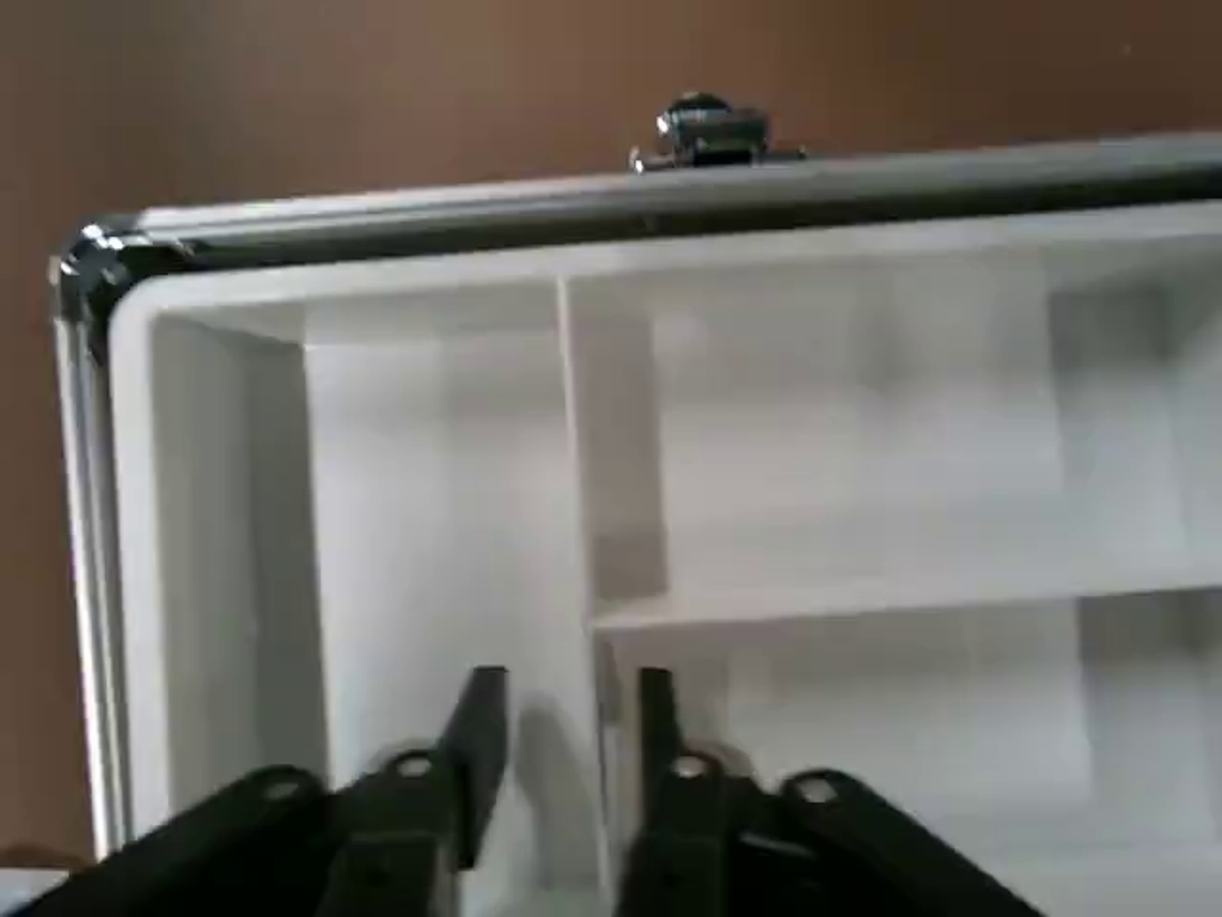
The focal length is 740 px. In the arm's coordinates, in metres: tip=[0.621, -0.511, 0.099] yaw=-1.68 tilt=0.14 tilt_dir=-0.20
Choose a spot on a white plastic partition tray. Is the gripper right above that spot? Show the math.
White plastic partition tray: at (875, 478)
Going straight down, the gripper lands at: (578, 692)
Offset right in the picture ≈ 0.065 m
Offset up in the picture ≈ 0.048 m
Picture right, in the arm's axes = (cos(yaw), sin(yaw)) = (cos(-1.68), sin(-1.68)) = (-0.109, -0.994)
Picture up, in the arm's axes = (-sin(yaw), cos(yaw)) = (0.994, -0.109)
Move = offset right × picture right + offset up × picture up = 0.065 × (-0.109, -0.994) + 0.048 × (0.994, -0.109) = (0.041, -0.070) m
Target = tip + move = (0.621, -0.511) + (0.041, -0.070) = (0.662, -0.581) m
Distance to move = √(0.041² + (-0.070)²) = 0.081 m
Lined up (within 0.02 m)? 0.081 ≥ 0.02, so no
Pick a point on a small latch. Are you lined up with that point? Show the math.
Small latch: at (701, 128)
Going straight down, the gripper lands at: (578, 692)
Offset right in the picture ≈ 0.025 m
Offset up in the picture ≈ 0.114 m
Picture right, in the arm's axes = (cos(yaw), sin(yaw)) = (cos(-1.68), sin(-1.68)) = (-0.109, -0.994)
Picture up, in the arm's axes = (-sin(yaw), cos(yaw)) = (0.994, -0.109)
Move = offset right × picture right + offset up × picture up = 0.025 × (-0.109, -0.994) + 0.114 × (0.994, -0.109) = (0.111, -0.037) m
Target = tip + move = (0.621, -0.511) + (0.111, -0.037) = (0.732, -0.548) m
Distance to move = √(0.111² + (-0.037)²) = 0.117 m
Lined up (within 0.02 m)? 0.117 ≥ 0.02, so no
